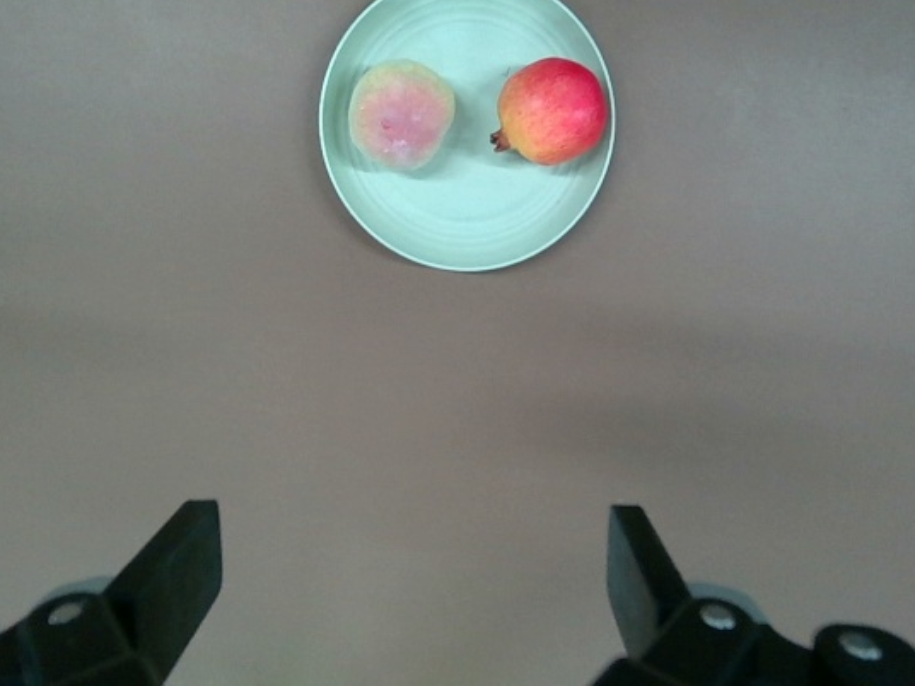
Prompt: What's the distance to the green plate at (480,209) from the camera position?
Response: Roughly 53.7 cm from the viewpoint.

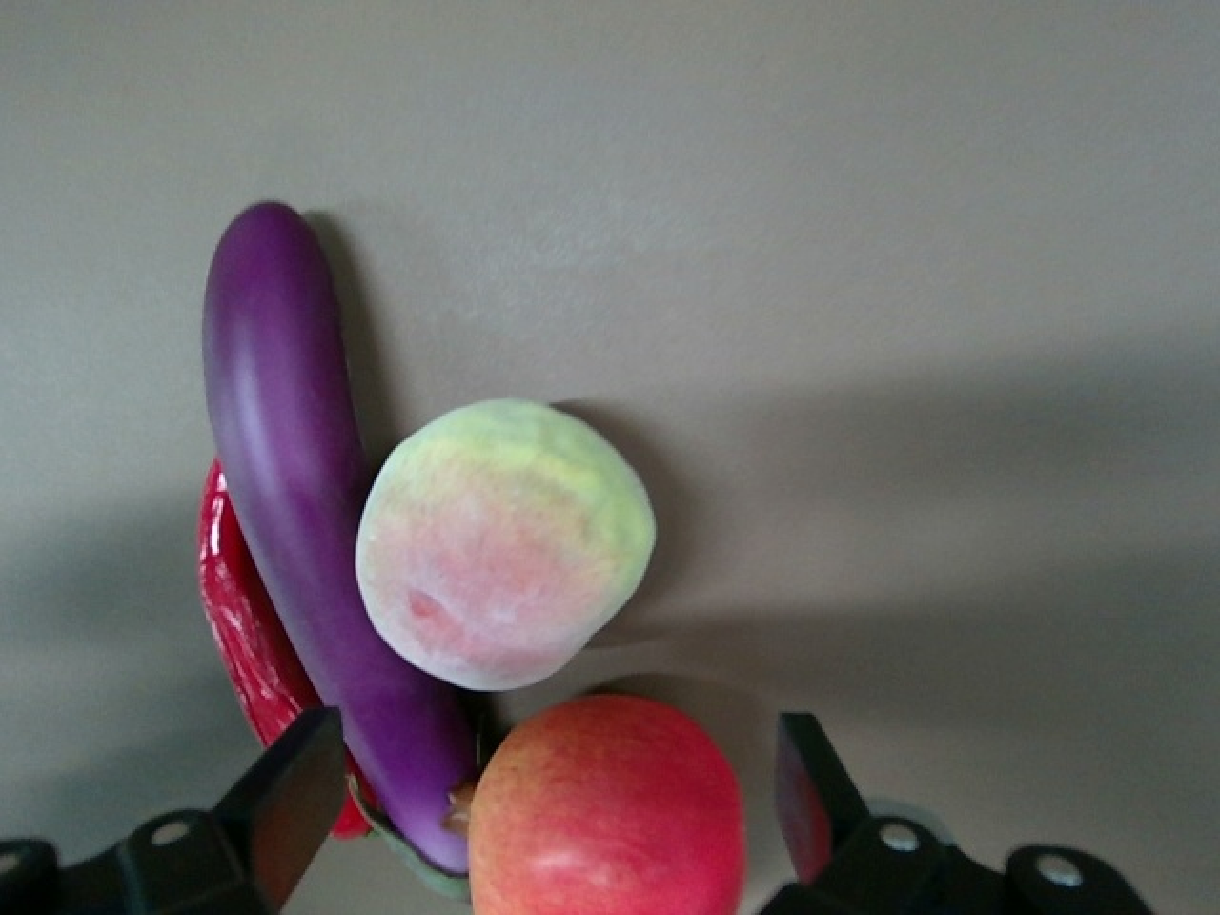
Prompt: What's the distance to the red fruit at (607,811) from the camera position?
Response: Roughly 17.6 cm from the viewpoint.

